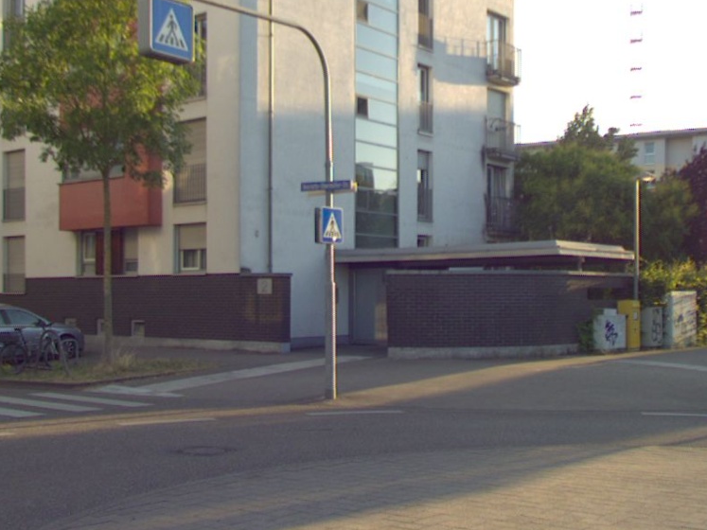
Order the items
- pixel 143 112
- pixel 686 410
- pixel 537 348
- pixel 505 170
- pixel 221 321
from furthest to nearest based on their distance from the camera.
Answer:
pixel 505 170 → pixel 221 321 → pixel 537 348 → pixel 143 112 → pixel 686 410

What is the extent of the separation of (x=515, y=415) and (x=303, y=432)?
4205 millimetres

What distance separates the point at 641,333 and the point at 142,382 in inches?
520

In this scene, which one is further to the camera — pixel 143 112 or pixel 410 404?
pixel 143 112

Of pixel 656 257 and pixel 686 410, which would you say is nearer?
pixel 686 410

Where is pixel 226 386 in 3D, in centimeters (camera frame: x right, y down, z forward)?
(-243, 227, 1797)

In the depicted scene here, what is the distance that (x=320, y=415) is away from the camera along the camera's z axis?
1432 cm

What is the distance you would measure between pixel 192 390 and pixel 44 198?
576 inches

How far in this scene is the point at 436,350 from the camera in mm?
21414

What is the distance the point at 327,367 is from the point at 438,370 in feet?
8.02

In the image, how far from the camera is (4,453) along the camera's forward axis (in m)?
10.2

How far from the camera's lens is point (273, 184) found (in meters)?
25.4

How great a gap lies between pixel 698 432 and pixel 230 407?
7.23m

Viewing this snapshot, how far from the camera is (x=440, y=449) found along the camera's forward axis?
10.9 m

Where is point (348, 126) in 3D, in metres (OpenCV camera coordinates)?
(-0.13, -3.98, 28.10)

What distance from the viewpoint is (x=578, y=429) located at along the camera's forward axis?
13.1 m

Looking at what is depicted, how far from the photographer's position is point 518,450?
10475 millimetres

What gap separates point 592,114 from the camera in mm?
53764

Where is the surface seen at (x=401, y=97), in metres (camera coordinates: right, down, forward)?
(1.52, -5.20, 30.25)

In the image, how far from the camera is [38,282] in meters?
30.1

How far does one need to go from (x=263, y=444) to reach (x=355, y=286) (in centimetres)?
1669

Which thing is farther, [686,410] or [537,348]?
[537,348]

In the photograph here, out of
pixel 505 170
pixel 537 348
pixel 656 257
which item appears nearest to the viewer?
pixel 537 348
